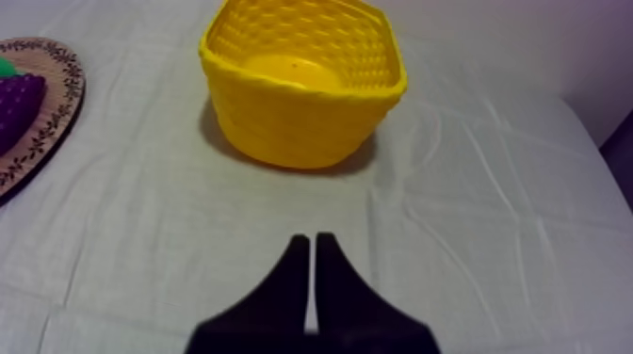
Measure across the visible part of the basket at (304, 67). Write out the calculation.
Actual size: about 16.3 cm
Opposite edges: (208, 84), (406, 84)
Size in the image = 406 - 208 = 198 px
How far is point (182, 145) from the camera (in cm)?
32.5
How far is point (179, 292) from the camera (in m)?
0.239
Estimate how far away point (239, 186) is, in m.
0.314
